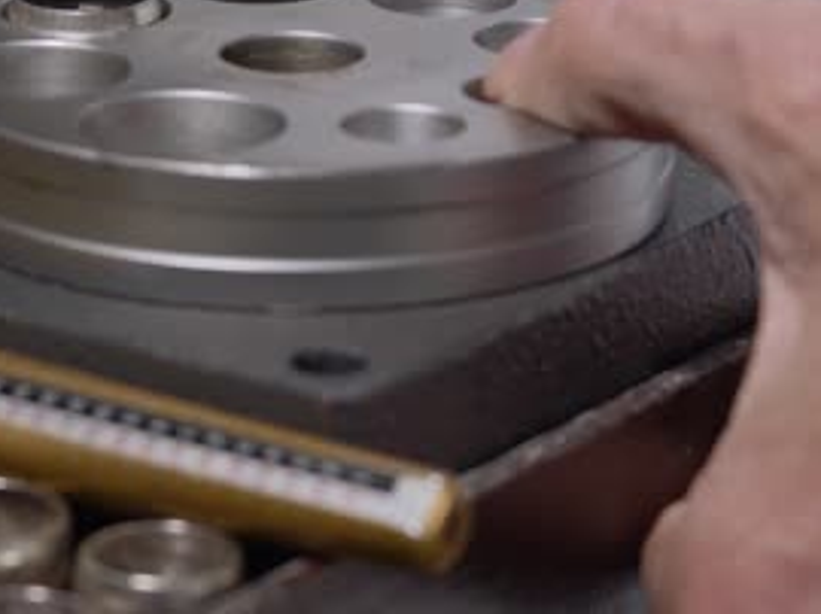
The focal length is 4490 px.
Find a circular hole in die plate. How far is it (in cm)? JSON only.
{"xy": [180, 126], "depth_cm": 57.9}
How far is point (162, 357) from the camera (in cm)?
53.9
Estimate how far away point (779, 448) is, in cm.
53.2
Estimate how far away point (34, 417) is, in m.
0.529
